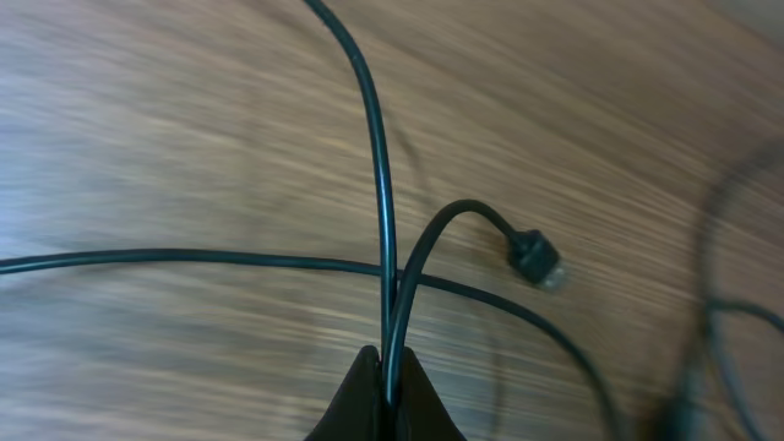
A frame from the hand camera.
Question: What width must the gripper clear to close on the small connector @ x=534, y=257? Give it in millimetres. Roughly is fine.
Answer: 17 millimeters.

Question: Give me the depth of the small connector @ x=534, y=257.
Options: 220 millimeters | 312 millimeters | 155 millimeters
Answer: 155 millimeters

